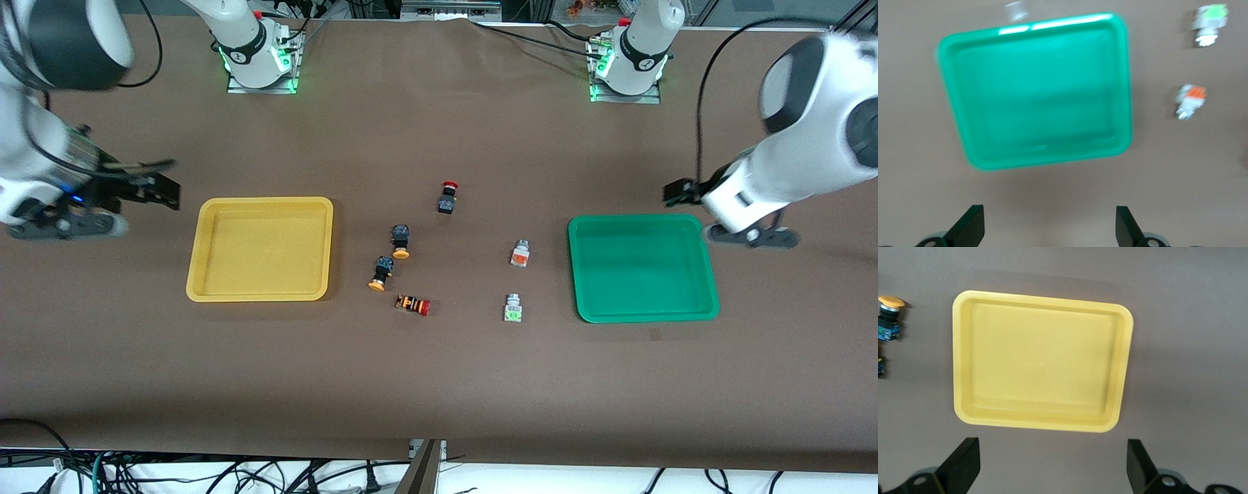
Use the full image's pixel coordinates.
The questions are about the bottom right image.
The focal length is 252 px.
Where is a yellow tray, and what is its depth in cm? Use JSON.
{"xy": [961, 359], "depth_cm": 48.2}
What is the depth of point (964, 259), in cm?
46.3
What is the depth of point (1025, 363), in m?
0.51
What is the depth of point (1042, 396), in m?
0.53
